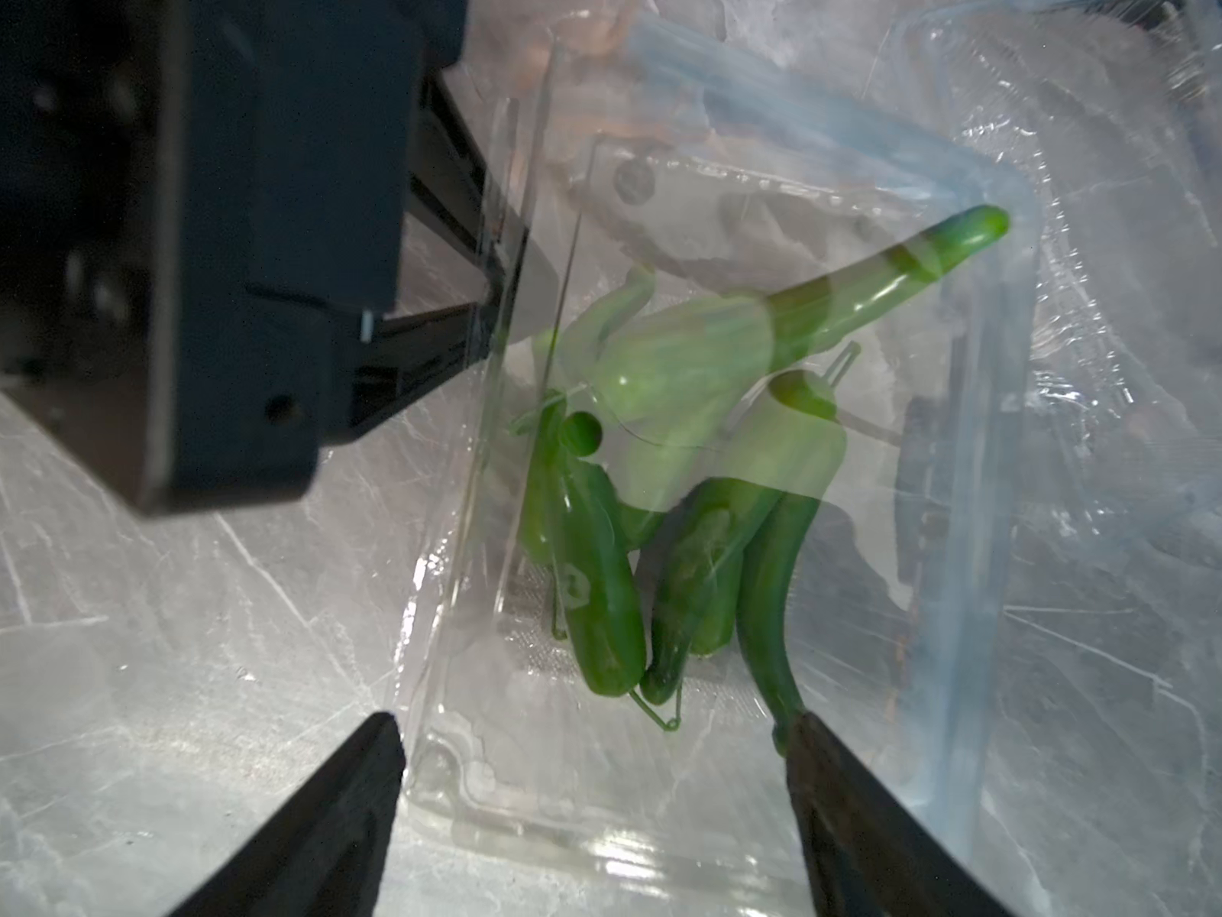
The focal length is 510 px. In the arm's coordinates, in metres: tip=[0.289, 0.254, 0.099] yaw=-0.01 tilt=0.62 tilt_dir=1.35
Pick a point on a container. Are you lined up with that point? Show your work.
Container: pixel (670, 160)
Where the gripper would land if lowered vertically: (556, 638)
Offset right in the image ≈ 0.043 m
Offset up in the image ≈ 0.174 m
Image right, in the arm's axes = (cos(yaw), sin(yaw)) = (cos(-0.01), sin(-0.01)) = (1.000, -0.010)
Image up, in the arm's axes = (-sin(yaw), cos(yaw)) = (0.010, 1.000)
Move = offset right × image right + offset up × image up = 0.043 × (1.000, -0.010) + 0.174 × (0.010, 1.000) = (0.045, 0.174) m
Goal = tip + move = (0.289, 0.254) + (0.045, 0.174) = (0.334, 0.428) m
Distance to move = √(0.045² + 0.174²) = 0.180 m
Lined up (within 0.02 m)? 0.180 ≥ 0.02, so no
